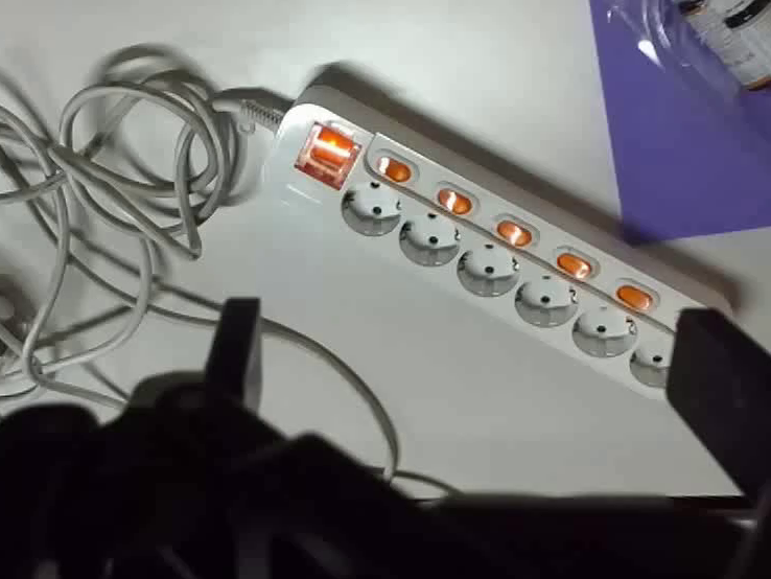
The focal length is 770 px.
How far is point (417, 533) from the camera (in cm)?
8.0
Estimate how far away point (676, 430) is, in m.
0.559
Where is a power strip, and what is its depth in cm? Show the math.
Pixel: (422, 205)
Endpoints: (464, 299), (521, 185)
Apparent size = √((521 − 464)² + (299 − 185)²) = 127 px
True size ≈ 8.2 cm
Depth = focal length × true size / apparent size = 770 × 8.2 / 127 = 49.7 cm
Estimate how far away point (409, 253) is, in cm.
50.0
